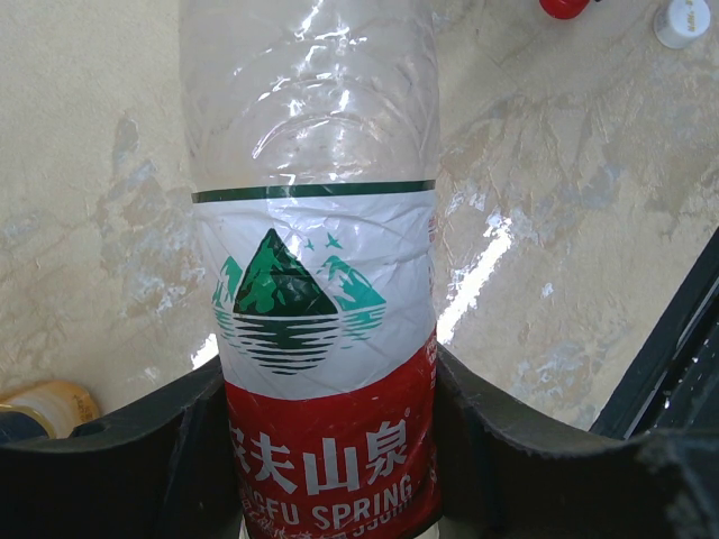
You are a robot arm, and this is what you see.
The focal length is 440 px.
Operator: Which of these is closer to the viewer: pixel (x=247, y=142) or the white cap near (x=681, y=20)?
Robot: Pixel (x=247, y=142) is in front.
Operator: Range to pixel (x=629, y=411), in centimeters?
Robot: That's 27.0 cm.
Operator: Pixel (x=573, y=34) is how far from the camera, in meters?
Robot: Roughly 0.280 m from the viewpoint.
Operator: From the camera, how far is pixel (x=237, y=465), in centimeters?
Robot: It's about 10.1 cm away.
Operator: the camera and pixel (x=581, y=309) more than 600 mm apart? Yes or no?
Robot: no
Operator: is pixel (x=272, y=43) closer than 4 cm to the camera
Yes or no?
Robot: no
